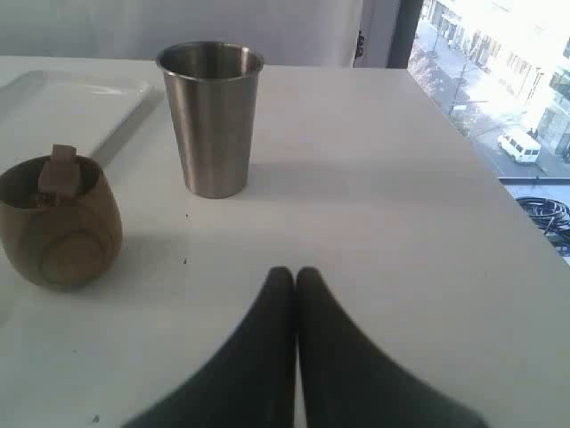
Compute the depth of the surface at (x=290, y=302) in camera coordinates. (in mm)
98 millimetres

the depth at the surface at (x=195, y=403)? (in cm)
6.2 centimetres

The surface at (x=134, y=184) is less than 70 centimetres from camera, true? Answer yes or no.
Yes

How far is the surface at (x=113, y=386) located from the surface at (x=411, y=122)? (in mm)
492 millimetres

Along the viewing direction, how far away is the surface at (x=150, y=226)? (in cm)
38.5 centimetres

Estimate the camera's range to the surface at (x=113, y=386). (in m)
0.263 metres

